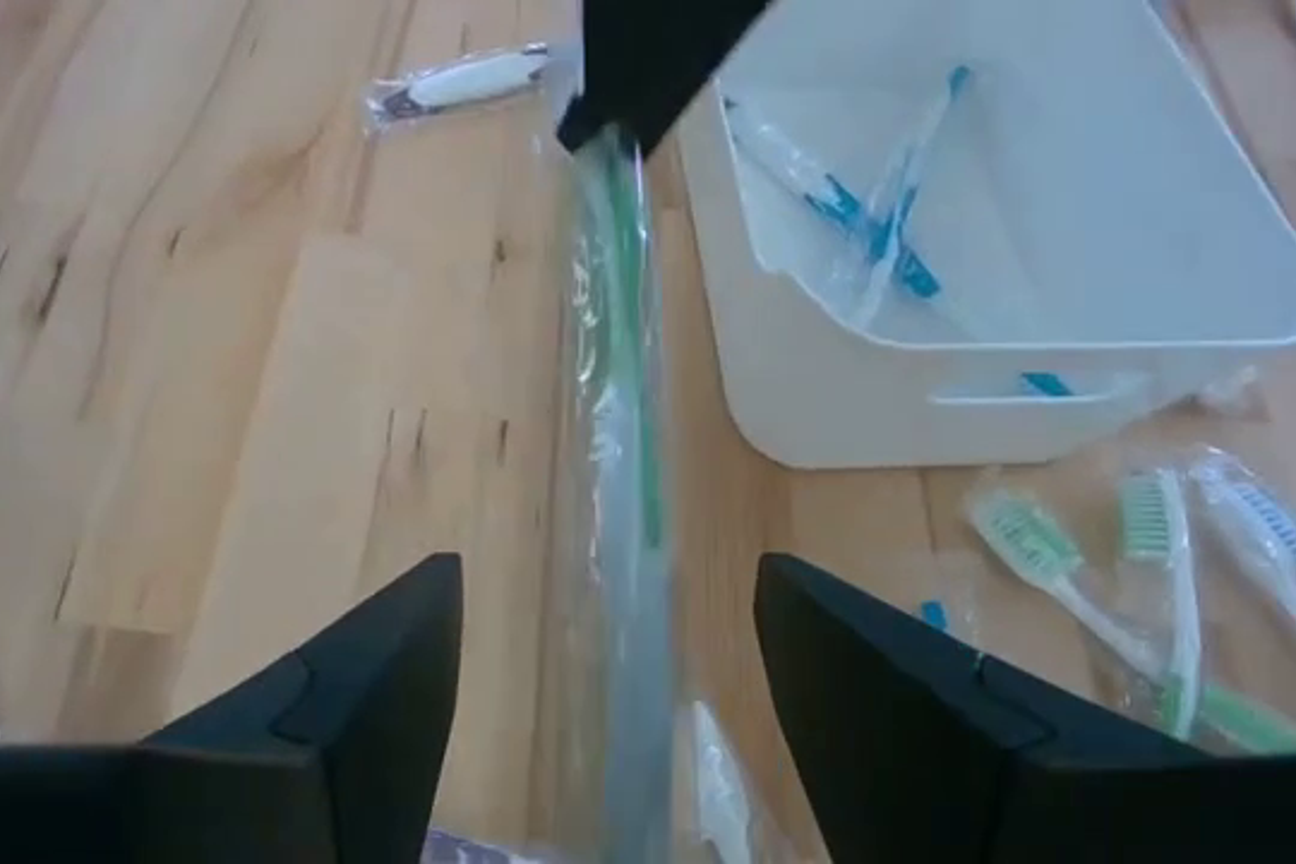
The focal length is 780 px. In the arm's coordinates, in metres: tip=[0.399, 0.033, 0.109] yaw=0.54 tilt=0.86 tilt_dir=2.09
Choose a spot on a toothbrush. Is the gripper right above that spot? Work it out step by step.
Toothbrush: at (1153, 505)
Spot straight below the gripper: (624, 575)
Error right in the picture ≈ 0.183 m
Error up in the picture ≈ 0.065 m
Picture right, in the arm's axes = (cos(yaw), sin(yaw)) = (cos(0.54), sin(0.54)) = (0.858, 0.514)
Picture up, in the arm's axes = (-sin(yaw), cos(yaw)) = (-0.514, 0.858)
Move = error right × picture right + error up × picture up = 0.183 × (0.858, 0.514) + 0.065 × (-0.514, 0.858) = (0.124, 0.150) m
Target = tip + move = (0.399, 0.033) + (0.124, 0.150) = (0.523, 0.183) m
Distance to move = √(0.124² + 0.150²) = 0.195 m
Lined up (within 0.02 m)? 0.195 ≥ 0.02, so no
